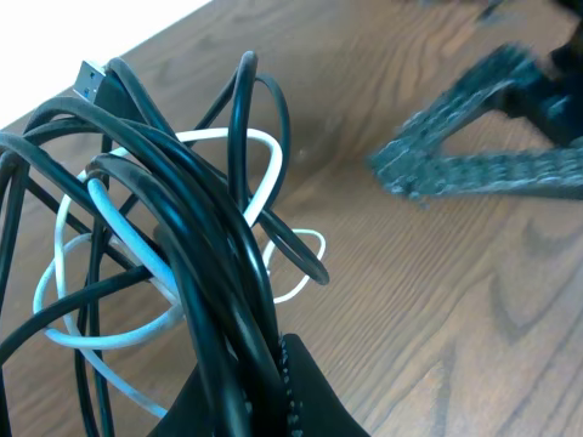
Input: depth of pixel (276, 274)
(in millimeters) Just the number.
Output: 364
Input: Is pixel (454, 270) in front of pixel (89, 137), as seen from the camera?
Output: yes
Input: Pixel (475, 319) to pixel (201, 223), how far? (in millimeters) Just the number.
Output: 337
